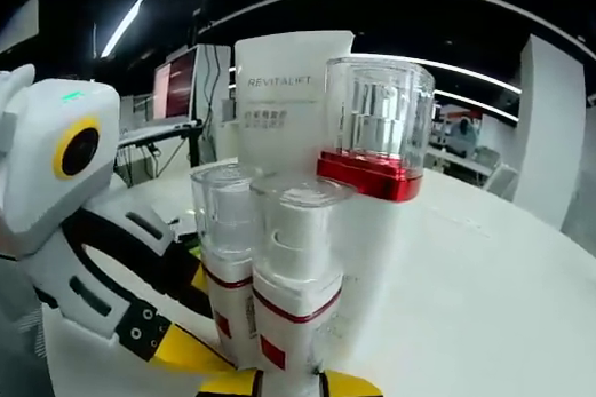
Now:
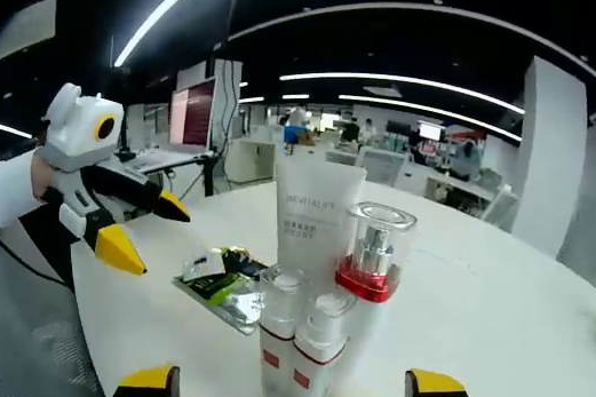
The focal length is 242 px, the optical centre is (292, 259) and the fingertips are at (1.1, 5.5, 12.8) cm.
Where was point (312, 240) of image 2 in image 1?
[283, 129]
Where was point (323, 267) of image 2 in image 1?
[298, 162]
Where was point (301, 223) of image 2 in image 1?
[267, 110]
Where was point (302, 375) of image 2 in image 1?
[273, 347]
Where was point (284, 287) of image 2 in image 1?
[226, 187]
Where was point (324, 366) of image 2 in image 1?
[307, 325]
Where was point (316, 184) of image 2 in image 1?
[287, 57]
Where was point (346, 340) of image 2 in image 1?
[342, 277]
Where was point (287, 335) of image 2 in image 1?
[239, 276]
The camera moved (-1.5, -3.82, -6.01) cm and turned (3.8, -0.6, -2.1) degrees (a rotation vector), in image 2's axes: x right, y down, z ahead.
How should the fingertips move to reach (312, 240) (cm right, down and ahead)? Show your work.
Same point in image 1: (283, 129)
Lens distortion: too large to triangulate
Depth by eye ≈ 16.0 cm
Right of the camera = (x − centre x) × depth / focal length = (312 − 292) × 16.0 / 242 = 1.3 cm
Down from the camera = (y − centre y) × depth / focal length = (240 − 259) × 16.0 / 242 = -1.3 cm
From the fingertips = (right, down, depth) − fingertips = (1.3, -1.3, 16.0) − (1.1, 5.5, 12.8) = (0.2, -6.8, 3.2) cm
If I closed now, would that point be between the fingertips? no
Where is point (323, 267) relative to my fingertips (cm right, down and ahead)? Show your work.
Same point in image 1: (298, 162)
Lens distortion: small
With the camera's turn undone = (298, 162) rotated by (-3.8, 0.6, 2.1) degrees = (304, 180)
Parallax in y = 180 − 267 = -87 px
Pixels from centre = 180 − 259 = -79 px
Depth = (focal length × move down − pixels from centre × move ahead) / parallax = (242 × (-3.82) − (-79) × (-6.01)) / (-87) = (-924.44 − 474.79) / (-87) = -1399.23 / (-87) = 16.1 cm
Right of the camera = (x − centre x) × depth / focal length = (323 − 292) × 16.1 / 242 = 2.1 cm
Down from the camera = (y − centre y) × depth / focal length = (267 − 259) × 16.1 / 242 = 0.5 cm
From the fingertips = (right, down, depth) − fingertips = (2.1, 0.5, 16.1) − (1.1, 5.5, 12.8) = (1.0, -5.0, 3.3) cm
If I closed now, would that point be between the fingertips? no
